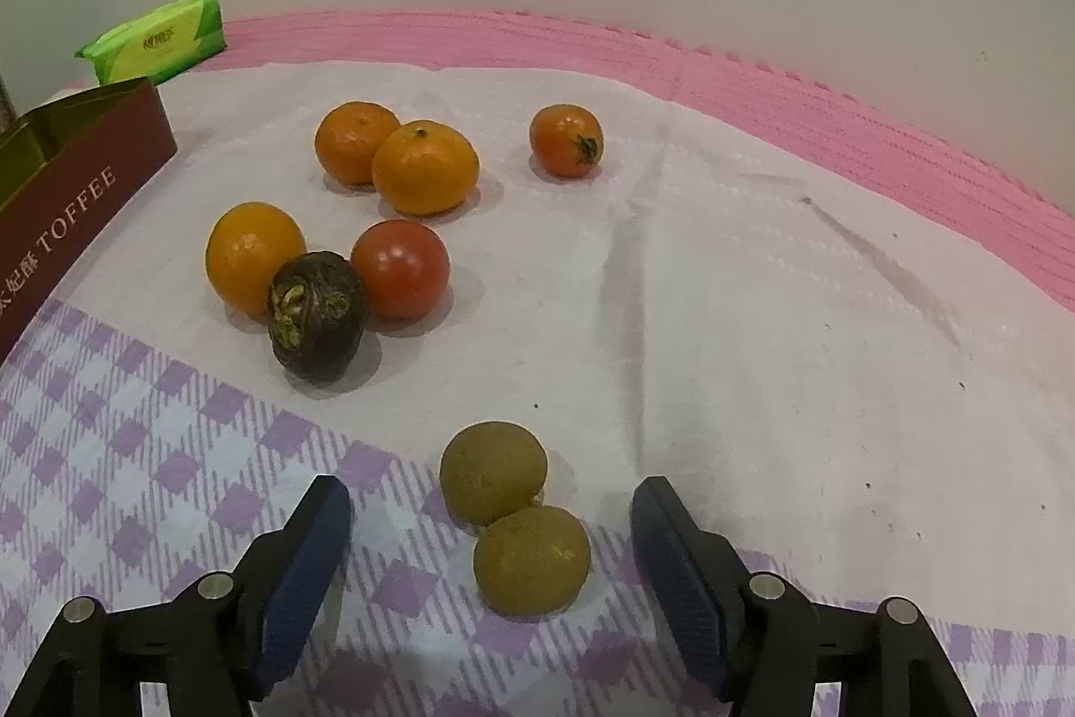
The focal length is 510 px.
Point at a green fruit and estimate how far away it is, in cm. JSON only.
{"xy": [493, 464], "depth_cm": 10.8}
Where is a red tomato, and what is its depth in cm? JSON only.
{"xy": [401, 260], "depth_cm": 14.1}
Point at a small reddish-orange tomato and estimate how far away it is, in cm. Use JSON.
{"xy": [566, 134], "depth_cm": 19.1}
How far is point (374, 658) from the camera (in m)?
0.097
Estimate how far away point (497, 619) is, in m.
0.103
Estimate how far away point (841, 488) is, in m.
0.118
